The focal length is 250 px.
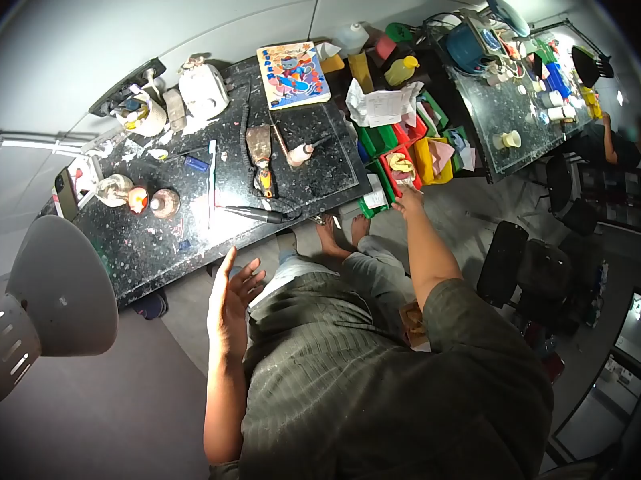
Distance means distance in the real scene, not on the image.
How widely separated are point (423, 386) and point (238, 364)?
10.34 inches

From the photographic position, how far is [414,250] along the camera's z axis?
0.518 metres

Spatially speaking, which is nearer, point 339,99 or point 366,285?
point 339,99

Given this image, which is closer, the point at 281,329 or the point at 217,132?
the point at 281,329

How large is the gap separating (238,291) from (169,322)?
130.8 cm

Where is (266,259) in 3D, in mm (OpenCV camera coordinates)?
(-286, 101, 1294)

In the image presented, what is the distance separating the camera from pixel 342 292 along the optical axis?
19.87 inches

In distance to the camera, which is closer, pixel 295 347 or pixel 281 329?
pixel 295 347

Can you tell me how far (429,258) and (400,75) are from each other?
23.07 inches

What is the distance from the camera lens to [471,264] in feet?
5.286

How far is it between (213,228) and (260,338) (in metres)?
0.330

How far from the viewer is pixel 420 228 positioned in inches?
21.77

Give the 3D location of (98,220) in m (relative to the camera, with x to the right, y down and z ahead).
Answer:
(-0.651, -0.070, 0.503)

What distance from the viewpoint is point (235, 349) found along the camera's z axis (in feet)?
1.034

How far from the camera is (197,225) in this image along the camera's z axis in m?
0.580

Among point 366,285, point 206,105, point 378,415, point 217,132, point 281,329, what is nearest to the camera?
point 378,415

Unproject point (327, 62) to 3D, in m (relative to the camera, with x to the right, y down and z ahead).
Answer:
(0.031, -0.556, 0.625)

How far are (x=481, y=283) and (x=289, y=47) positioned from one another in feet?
4.504

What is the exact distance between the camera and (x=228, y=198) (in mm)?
586

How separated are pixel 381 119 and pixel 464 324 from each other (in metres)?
0.633

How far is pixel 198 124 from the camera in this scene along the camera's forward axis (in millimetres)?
535

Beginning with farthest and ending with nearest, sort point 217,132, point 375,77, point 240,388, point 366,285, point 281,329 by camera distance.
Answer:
point 366,285, point 375,77, point 217,132, point 281,329, point 240,388

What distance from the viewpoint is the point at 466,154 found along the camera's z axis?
751 mm
